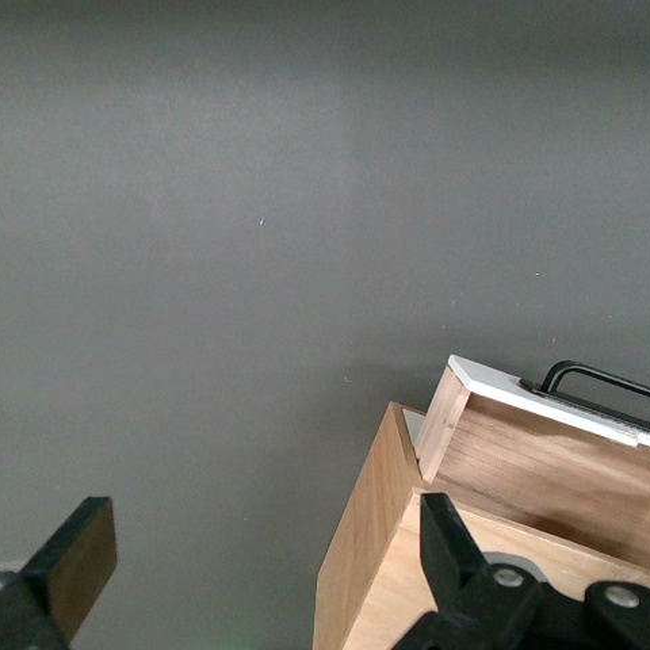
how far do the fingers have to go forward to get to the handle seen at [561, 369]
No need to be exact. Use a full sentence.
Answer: Depth-wise, along the approach, the handle seen at [561, 369] lies in front of the fingers by 27 centimeters.
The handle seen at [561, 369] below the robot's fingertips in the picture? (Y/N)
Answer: N.
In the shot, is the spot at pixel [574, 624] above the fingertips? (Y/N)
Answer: N.
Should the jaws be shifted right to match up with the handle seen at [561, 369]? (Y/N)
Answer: Y
